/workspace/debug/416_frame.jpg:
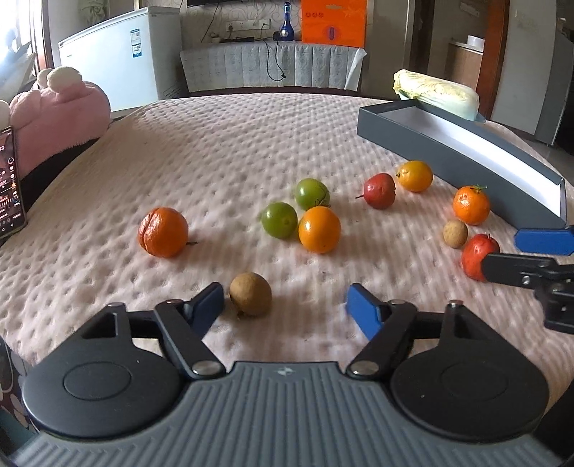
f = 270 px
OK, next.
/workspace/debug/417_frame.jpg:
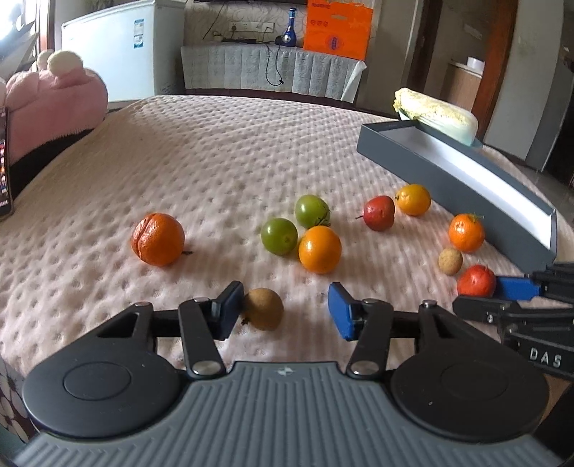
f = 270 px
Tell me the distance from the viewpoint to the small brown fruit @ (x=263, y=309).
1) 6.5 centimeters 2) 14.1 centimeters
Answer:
2)
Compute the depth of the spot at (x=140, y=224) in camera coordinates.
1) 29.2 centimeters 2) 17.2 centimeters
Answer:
2)
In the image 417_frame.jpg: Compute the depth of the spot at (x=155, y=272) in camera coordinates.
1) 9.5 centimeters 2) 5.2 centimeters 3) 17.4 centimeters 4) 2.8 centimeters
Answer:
3)
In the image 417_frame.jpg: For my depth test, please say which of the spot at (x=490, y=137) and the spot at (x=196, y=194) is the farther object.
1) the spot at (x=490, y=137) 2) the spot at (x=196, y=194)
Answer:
1)
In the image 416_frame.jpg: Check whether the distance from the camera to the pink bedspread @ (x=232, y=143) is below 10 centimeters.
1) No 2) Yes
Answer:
1)
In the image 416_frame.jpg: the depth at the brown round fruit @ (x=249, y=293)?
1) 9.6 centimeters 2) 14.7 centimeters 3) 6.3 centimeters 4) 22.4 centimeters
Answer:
2)
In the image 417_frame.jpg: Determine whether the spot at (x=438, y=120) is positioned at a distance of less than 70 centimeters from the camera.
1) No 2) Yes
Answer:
2)
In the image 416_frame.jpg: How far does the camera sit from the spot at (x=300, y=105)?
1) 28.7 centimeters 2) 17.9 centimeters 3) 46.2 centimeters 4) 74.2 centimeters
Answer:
3)
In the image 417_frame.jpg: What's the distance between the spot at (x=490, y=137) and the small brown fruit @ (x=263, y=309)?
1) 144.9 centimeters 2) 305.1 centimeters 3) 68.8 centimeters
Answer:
2)
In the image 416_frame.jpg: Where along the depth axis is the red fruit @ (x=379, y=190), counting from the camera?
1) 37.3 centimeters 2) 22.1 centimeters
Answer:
2)
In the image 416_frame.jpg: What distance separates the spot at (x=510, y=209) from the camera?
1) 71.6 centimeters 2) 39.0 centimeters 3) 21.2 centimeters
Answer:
3)
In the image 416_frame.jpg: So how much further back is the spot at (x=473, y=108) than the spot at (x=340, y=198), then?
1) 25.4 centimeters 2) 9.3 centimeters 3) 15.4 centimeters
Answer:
3)
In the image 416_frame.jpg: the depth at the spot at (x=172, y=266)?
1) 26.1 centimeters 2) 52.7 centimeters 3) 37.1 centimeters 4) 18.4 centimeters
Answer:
4)
